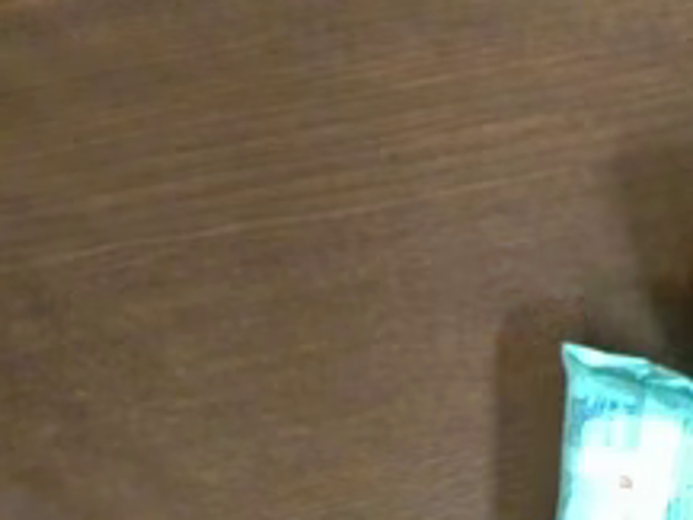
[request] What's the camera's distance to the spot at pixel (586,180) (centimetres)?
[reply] 39.5
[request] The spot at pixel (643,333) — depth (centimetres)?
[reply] 39.4
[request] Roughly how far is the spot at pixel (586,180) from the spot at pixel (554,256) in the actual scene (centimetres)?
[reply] 3.2
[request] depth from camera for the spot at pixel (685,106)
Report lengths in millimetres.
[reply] 394
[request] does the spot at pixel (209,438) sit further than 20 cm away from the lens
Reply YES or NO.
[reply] YES
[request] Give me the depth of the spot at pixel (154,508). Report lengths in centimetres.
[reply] 39.5
